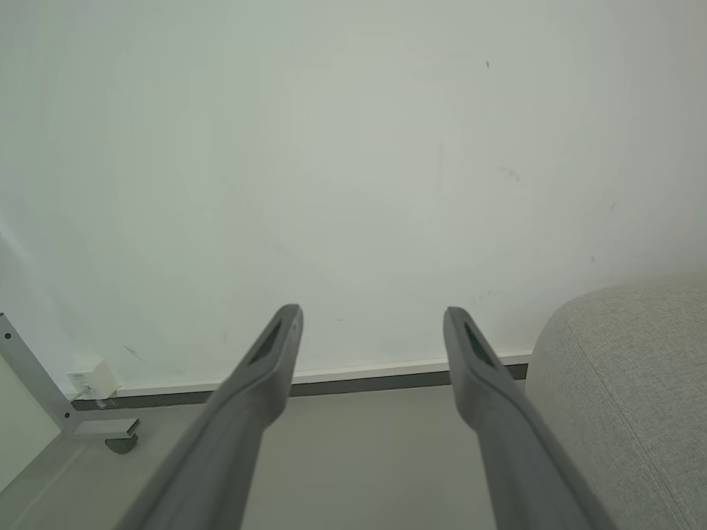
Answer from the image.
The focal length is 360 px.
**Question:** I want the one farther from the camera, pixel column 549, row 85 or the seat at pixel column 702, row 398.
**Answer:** Pixel column 549, row 85

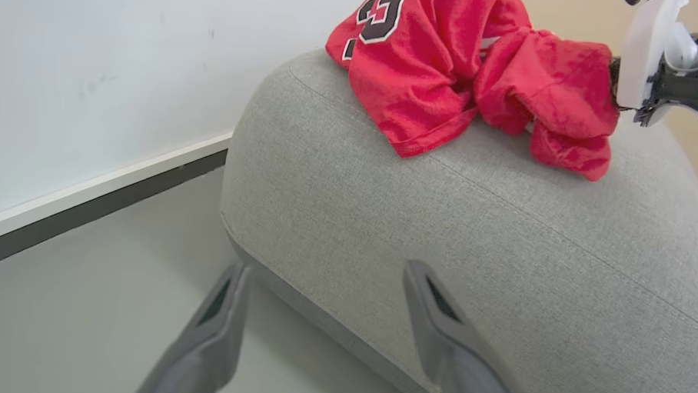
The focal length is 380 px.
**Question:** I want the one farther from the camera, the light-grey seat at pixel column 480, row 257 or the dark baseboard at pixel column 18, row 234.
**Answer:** The dark baseboard

